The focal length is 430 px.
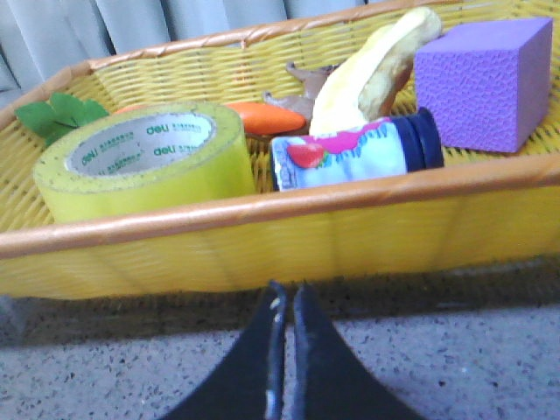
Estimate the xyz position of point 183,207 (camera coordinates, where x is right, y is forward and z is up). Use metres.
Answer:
(-0.033, 0.141, -0.002)

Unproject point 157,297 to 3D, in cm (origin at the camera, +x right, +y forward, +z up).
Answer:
(-6.2, 21.1, -4.8)

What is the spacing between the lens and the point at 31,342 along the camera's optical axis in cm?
20.1

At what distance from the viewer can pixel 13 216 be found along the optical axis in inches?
9.89

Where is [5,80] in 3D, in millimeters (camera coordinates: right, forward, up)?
(-406, 631, 176)

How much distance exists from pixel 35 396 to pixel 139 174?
3.99 inches

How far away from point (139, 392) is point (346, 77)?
8.86 inches

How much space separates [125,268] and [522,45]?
8.77 inches

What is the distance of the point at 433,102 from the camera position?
0.874ft

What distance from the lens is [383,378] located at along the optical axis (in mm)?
158

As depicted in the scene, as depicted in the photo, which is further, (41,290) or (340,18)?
(340,18)

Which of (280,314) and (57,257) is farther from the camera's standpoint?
(57,257)

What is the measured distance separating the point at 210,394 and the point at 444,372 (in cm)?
11.6

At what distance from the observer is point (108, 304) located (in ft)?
0.70

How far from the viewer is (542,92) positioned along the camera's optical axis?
0.866 feet

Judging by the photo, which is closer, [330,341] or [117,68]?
[330,341]

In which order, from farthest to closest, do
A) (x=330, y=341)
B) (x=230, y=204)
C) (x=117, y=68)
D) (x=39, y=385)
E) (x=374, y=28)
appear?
1. (x=117, y=68)
2. (x=374, y=28)
3. (x=39, y=385)
4. (x=230, y=204)
5. (x=330, y=341)

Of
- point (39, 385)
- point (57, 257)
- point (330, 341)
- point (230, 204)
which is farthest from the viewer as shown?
point (39, 385)

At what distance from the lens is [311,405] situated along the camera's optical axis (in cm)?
6.4

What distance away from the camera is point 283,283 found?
18.8cm

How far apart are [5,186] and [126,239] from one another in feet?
0.54

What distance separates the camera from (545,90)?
0.878 ft
